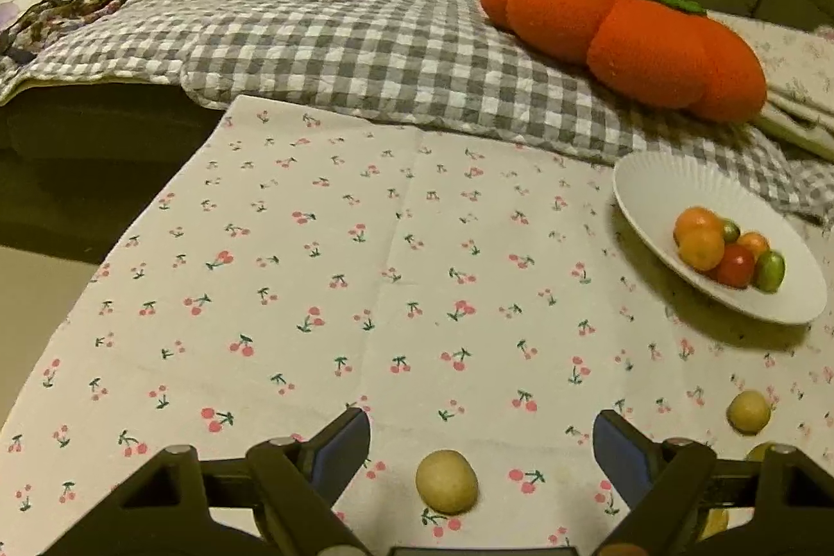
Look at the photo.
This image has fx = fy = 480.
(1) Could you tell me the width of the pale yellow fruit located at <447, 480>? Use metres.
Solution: 0.025 metres
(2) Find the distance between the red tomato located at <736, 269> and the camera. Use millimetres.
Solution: 340 millimetres
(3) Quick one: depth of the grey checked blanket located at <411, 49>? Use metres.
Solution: 0.410 metres
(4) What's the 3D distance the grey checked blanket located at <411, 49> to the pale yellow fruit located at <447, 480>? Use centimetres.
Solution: 39.1 centimetres
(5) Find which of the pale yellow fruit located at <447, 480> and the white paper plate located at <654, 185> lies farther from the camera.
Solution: The white paper plate
